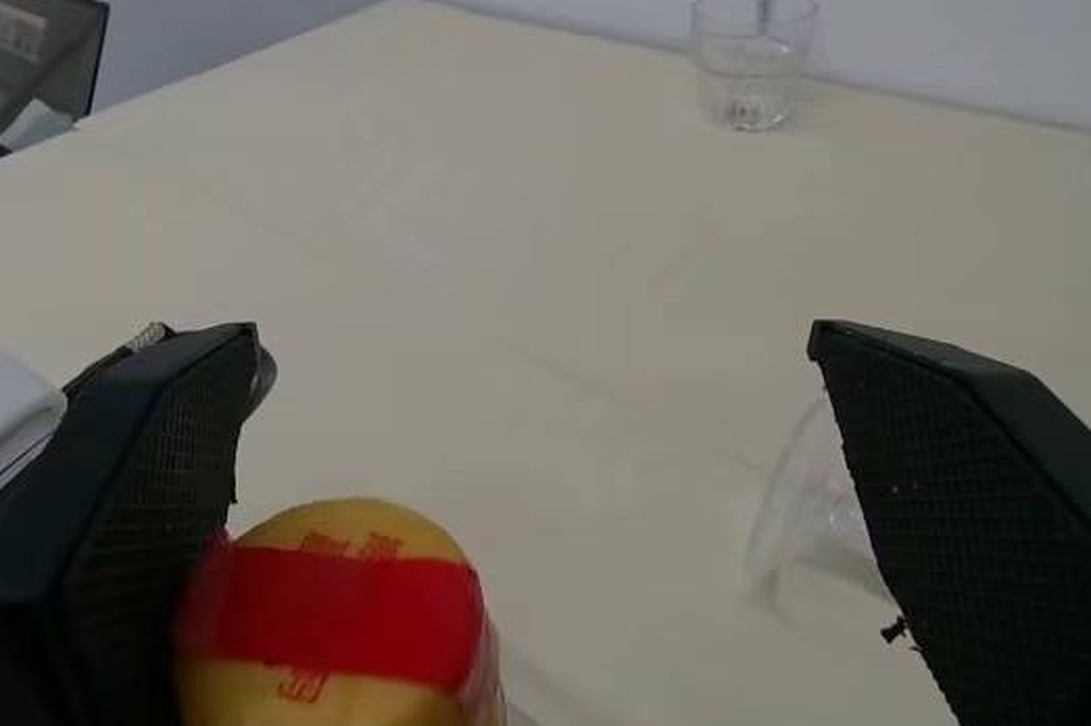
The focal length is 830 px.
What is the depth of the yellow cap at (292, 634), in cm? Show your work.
True span ~ 3.1 cm
Endpoints: (176, 634), (493, 634)
Span in pixels = 493 - 176 = 317 px
Distance = focal length * true span / span in pixels = 830 * 3.1 / 317 = 8.1 cm
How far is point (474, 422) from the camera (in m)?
0.373
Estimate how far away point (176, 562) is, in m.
0.074
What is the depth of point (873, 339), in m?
0.091
